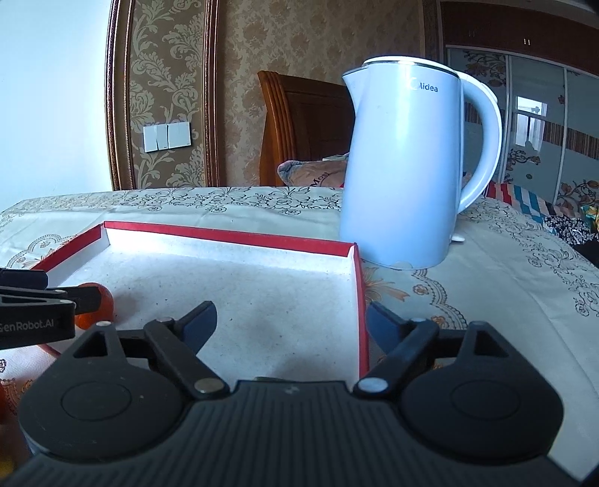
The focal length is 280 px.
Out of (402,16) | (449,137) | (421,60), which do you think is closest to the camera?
(421,60)

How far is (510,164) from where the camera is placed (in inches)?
97.07

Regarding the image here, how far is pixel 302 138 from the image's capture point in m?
1.208

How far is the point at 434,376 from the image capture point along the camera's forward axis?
5.5 centimetres

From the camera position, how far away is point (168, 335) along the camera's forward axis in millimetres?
79

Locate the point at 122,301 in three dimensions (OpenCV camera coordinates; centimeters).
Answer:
(-16.0, 6.2, 22.6)

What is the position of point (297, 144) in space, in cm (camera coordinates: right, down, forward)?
(3.1, -41.0, 119.2)

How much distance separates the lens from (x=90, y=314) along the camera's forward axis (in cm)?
17.5

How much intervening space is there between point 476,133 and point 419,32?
145.7cm

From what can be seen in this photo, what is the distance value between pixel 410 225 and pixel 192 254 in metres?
0.245

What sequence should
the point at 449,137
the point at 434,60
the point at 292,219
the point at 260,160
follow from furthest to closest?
the point at 434,60
the point at 260,160
the point at 292,219
the point at 449,137

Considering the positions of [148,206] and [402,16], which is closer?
[148,206]

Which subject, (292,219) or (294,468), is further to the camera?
(292,219)

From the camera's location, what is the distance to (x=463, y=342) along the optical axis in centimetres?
6.8

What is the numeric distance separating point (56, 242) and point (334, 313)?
1.407 ft

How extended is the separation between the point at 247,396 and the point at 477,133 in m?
3.696

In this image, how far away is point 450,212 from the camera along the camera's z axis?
29.1cm

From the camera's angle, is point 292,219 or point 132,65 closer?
point 292,219

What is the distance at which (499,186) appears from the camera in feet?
5.610

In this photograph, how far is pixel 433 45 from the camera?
211.0 cm

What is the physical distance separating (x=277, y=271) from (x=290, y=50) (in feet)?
4.205

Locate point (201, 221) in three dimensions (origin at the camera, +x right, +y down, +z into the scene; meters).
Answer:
(-0.134, -0.024, 0.406)

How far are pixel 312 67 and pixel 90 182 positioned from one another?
117.8cm
